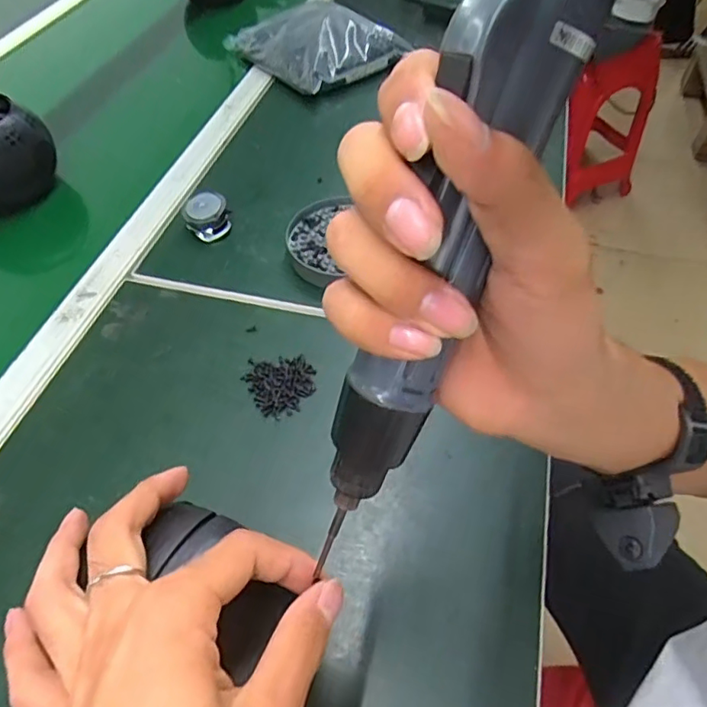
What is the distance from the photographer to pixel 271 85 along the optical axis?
0.76 meters

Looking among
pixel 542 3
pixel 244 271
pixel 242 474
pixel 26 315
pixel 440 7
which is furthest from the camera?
pixel 440 7

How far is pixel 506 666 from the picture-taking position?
322mm

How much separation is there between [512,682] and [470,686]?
0.076ft

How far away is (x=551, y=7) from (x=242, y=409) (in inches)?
13.74

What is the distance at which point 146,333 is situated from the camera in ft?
1.59

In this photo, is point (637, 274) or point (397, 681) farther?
point (637, 274)

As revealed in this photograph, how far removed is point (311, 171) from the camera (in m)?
0.65

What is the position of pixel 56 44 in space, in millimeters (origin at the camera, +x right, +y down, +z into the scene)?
(-644, -671, 1165)

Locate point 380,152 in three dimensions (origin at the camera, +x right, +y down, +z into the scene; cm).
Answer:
(0.8, -5.8, 15.7)

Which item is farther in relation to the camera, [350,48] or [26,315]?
[350,48]

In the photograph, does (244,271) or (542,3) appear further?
(244,271)

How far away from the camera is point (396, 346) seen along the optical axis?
0.17 metres

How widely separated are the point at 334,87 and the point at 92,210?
1.03m

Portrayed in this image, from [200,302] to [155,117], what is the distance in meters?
0.99

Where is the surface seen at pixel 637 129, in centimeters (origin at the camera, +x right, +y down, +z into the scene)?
(84.6, -67.1, 163.9)

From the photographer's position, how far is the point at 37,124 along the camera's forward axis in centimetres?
59.0

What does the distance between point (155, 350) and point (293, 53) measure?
509 millimetres

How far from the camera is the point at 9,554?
1.206 feet

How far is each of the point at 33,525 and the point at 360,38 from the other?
2.374ft

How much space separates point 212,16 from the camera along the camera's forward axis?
1.03 metres

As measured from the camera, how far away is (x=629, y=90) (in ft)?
5.03

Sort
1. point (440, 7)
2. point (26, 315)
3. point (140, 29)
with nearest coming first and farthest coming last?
point (26, 315), point (440, 7), point (140, 29)
